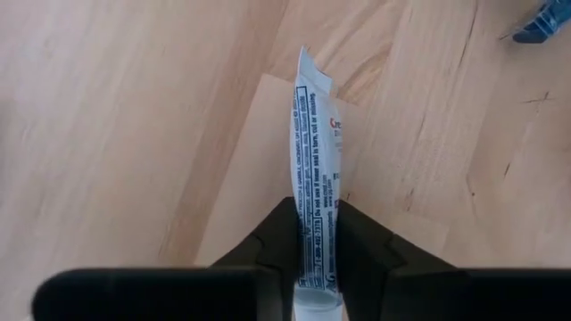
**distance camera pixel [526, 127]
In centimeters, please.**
12 centimetres

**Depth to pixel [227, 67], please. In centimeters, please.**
12 centimetres

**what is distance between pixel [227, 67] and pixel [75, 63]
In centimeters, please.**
6 centimetres

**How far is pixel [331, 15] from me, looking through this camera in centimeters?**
12 centimetres

